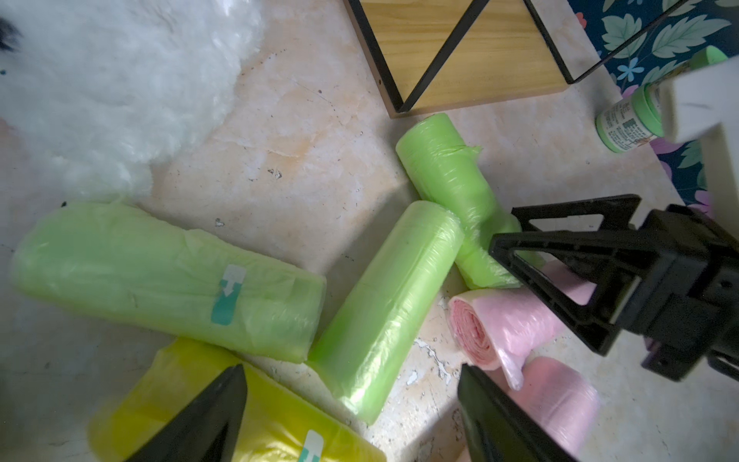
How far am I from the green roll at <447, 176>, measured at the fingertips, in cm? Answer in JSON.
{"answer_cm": 15.3}
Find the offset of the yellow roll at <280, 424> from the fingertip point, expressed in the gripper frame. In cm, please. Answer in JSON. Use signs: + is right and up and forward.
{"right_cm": -3.8, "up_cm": -4.8, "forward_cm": 1.1}
